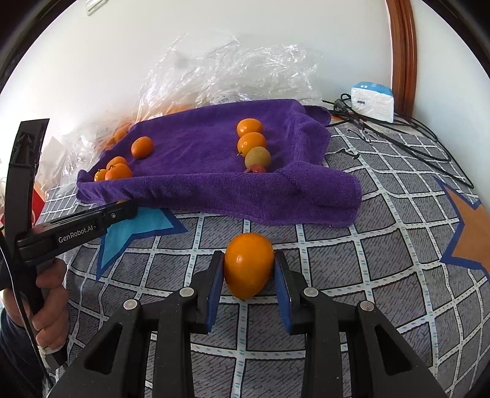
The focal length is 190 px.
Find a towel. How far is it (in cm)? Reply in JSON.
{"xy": [317, 189], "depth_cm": 12.6}
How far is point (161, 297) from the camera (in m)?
0.120
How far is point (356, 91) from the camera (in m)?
0.262
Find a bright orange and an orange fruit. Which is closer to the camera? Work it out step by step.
Bright orange: pixel (245, 126), depth ≈ 22.6 cm
Orange fruit: pixel (249, 254), depth ≈ 10.5 cm
Depths: 10.5 < 22.6
Answer: orange fruit
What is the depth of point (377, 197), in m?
0.140
